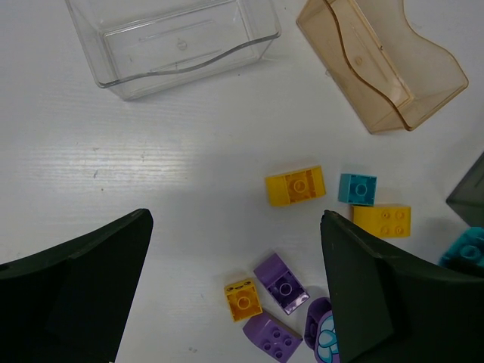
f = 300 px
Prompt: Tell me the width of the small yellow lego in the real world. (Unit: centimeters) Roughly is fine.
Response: about 3 cm

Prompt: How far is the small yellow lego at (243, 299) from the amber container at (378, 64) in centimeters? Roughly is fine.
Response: about 30 cm

